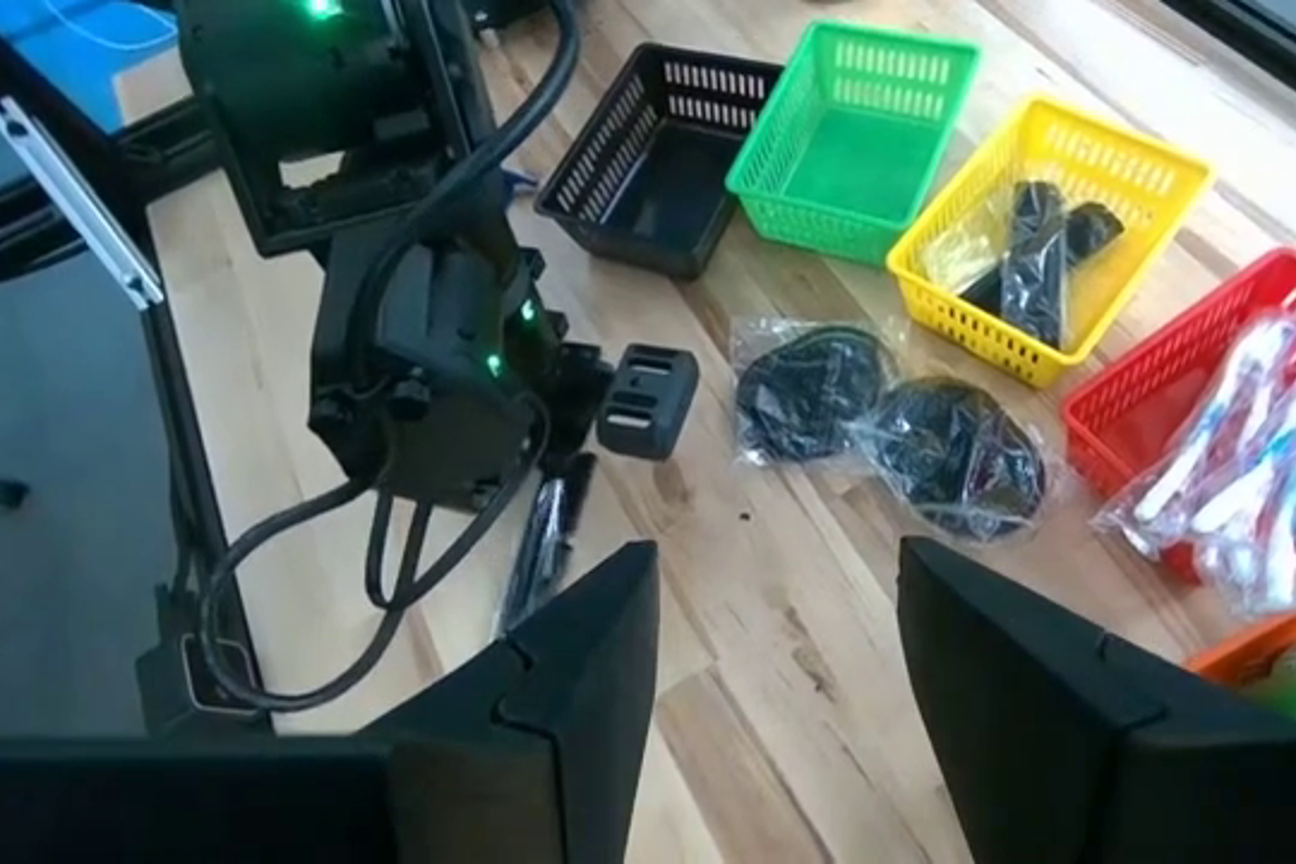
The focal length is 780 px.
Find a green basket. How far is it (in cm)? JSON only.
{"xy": [831, 176], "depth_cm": 52.3}
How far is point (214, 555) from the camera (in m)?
0.461
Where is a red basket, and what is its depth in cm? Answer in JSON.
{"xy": [1129, 406], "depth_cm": 41.6}
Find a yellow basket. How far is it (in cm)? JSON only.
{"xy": [1119, 169], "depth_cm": 44.6}
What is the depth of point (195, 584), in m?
0.447
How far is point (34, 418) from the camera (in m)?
1.513
